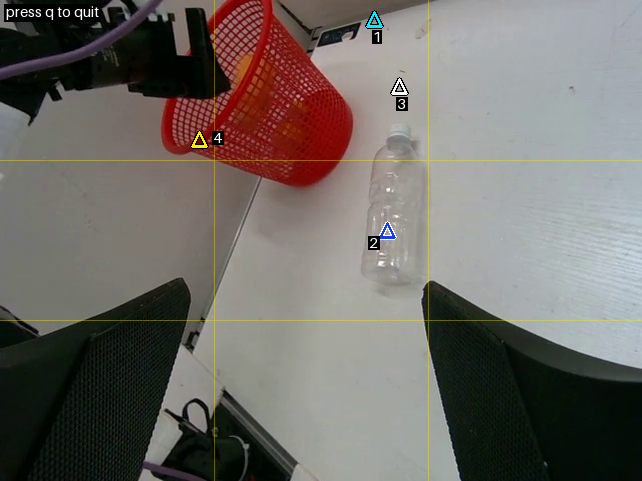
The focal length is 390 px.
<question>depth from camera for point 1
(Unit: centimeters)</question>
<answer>68.8</answer>
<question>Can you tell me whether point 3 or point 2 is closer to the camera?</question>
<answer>point 2</answer>
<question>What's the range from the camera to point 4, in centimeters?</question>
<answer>49.3</answer>
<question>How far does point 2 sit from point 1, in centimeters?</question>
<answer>42.2</answer>
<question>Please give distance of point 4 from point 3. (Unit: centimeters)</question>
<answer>31.1</answer>
